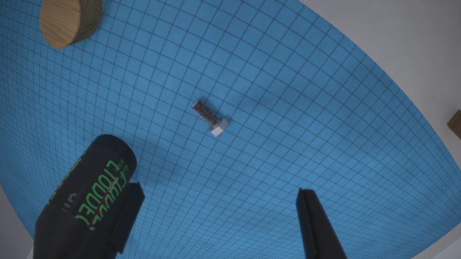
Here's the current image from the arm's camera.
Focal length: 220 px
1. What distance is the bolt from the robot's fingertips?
About 7.1 centimeters.
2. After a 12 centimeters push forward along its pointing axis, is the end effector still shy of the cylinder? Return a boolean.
False
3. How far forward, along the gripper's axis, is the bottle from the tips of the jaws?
About 0.5 centimeters, forward only.
